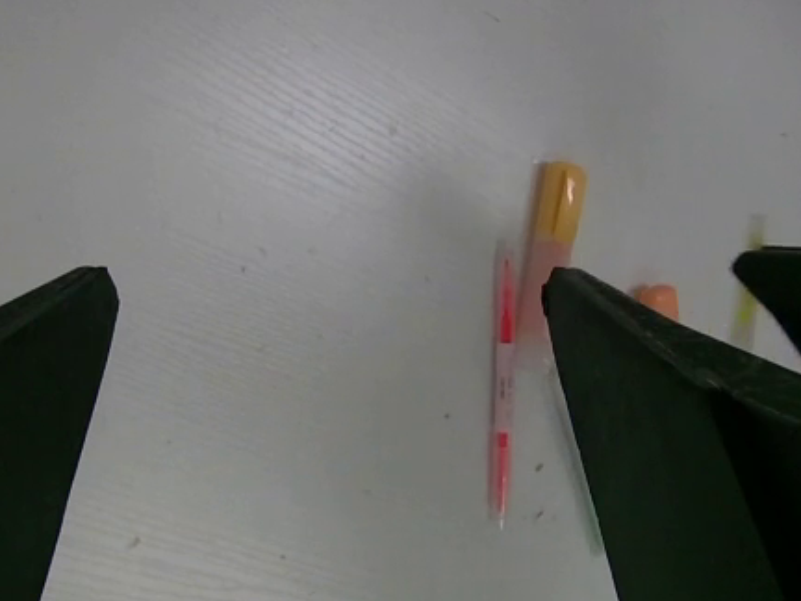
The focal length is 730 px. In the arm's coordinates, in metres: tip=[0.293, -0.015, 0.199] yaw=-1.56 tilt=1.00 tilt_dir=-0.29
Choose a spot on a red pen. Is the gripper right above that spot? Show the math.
Red pen: at (503, 388)
Where the gripper would land: (170, 257)
Error right in the picture ≈ 0.176 m
Error up in the picture ≈ -0.075 m
Picture right, in the arm's axes = (cos(yaw), sin(yaw)) = (cos(-1.56), sin(-1.56)) = (0.011, -1.000)
Picture up, in the arm's axes = (-sin(yaw), cos(yaw)) = (1.000, 0.011)
Move = error right × picture right + error up × picture up = 0.176 × (0.011, -1.000) + (-0.075) × (1.000, 0.011) = (-0.073, -0.177) m
Goal = tip + move = (0.293, -0.015) + (-0.073, -0.177) = (0.220, -0.192) m
Length of the move = √((-0.073)² + (-0.177)²) = 0.191 m
Lined up (within 0.02 m)? 0.191 ≥ 0.02, so no
